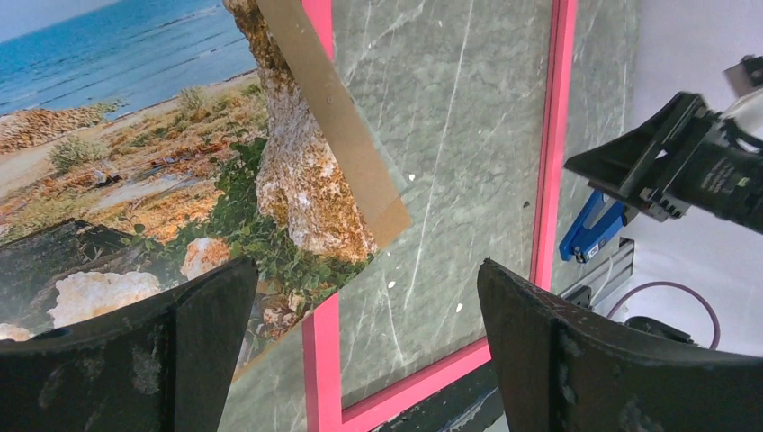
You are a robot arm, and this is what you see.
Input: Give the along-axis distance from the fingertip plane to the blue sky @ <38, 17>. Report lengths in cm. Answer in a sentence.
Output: The approach-axis offset between the TCP and the blue sky @ <38, 17> is 8.9 centimetres.
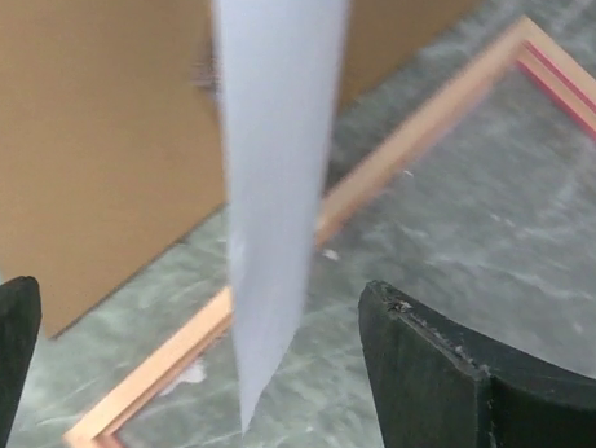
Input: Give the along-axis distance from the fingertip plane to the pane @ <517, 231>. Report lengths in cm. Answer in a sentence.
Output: The approach-axis offset between the TCP and the pane @ <517, 231> is 17.0 centimetres.
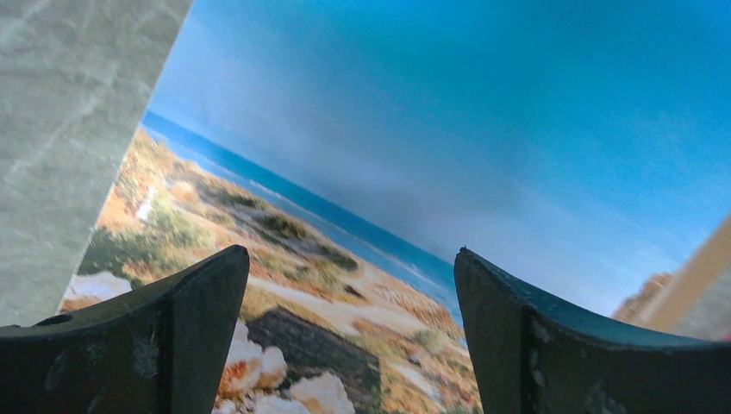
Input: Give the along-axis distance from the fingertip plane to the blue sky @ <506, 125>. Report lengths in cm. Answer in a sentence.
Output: The approach-axis offset between the TCP and the blue sky @ <506, 125> is 6.9 centimetres.
